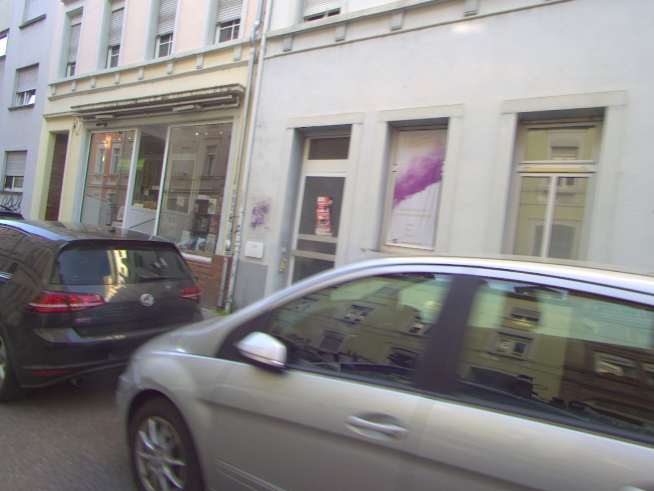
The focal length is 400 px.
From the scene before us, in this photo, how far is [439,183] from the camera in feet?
18.9

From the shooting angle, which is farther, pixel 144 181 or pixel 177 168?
pixel 177 168

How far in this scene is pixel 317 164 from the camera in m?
7.12

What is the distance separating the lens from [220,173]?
619 inches

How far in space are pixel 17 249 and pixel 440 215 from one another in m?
4.74

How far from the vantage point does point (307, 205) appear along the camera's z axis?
7.32 m

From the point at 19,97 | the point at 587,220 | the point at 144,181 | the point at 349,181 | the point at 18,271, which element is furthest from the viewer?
the point at 19,97

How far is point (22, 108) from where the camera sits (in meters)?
13.5

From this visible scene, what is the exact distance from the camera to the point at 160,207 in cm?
923

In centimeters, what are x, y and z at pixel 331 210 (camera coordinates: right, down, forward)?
(9, -57, 683)

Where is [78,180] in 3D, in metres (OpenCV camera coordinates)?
(-6.56, -1.65, 11.20)

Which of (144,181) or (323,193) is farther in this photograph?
(144,181)

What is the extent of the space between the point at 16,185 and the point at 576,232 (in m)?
16.1

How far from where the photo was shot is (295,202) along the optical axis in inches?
283

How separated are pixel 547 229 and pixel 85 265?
4.99 m

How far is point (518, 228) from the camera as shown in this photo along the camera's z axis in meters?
5.09

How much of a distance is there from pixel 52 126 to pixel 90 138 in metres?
2.12

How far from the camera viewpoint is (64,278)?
3348 mm

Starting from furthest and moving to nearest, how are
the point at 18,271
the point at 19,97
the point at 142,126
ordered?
1. the point at 19,97
2. the point at 142,126
3. the point at 18,271

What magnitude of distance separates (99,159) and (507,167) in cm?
1085

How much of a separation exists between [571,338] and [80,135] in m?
12.6

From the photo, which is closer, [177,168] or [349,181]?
[349,181]

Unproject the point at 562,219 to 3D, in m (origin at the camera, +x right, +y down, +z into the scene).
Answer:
(3.14, -0.34, 5.18)
